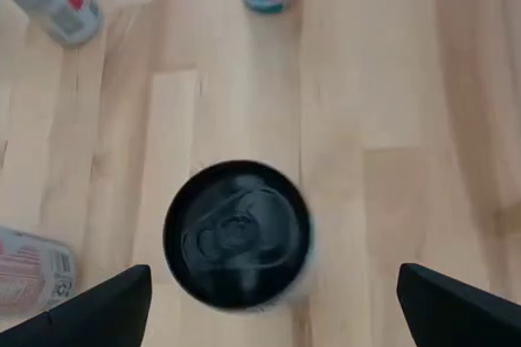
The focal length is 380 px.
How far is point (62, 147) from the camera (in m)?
0.340
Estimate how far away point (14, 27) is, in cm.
38.4
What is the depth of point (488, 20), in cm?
29.7
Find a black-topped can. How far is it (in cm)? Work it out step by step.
Location: (237, 228)
Edges: (238, 161), (238, 310)
Size in pixels = 310 - 161 = 149 px
Real size ≈ 5.2 cm
Depth = focal length * real size / size in pixels = 380 * 5.2 / 149 = 13.3 cm
